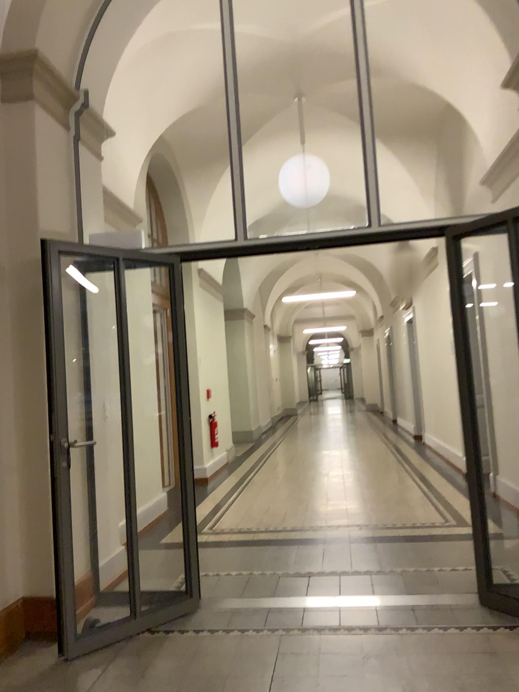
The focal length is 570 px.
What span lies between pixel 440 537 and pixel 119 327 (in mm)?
2860

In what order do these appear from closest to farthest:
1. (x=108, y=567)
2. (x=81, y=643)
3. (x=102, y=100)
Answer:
(x=81, y=643) → (x=108, y=567) → (x=102, y=100)

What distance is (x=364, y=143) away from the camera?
3531 millimetres

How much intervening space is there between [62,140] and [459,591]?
11.9 ft

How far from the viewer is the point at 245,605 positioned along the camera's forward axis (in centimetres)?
332

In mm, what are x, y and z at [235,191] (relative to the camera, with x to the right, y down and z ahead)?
(-145, -920, 3607)

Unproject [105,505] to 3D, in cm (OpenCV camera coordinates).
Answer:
(-105, 115, 395)

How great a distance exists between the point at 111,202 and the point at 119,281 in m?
0.85

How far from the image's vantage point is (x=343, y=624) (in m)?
2.98

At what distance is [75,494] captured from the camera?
3373 mm

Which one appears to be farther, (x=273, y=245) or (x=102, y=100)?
(x=102, y=100)

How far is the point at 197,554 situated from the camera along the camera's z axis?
4.33 metres

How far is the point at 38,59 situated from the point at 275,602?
3.50 meters

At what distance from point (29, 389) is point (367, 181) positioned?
235cm

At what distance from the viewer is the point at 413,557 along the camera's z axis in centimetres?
397

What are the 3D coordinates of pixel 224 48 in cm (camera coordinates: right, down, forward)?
(-22, -185, 367)

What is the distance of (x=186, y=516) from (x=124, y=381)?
1046mm

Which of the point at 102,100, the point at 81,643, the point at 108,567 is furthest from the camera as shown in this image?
the point at 102,100

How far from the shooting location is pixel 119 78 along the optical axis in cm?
412

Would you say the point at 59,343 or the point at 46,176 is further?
the point at 46,176

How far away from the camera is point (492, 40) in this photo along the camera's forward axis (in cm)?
419

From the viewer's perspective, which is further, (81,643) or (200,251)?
(200,251)

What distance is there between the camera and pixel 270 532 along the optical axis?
473 centimetres
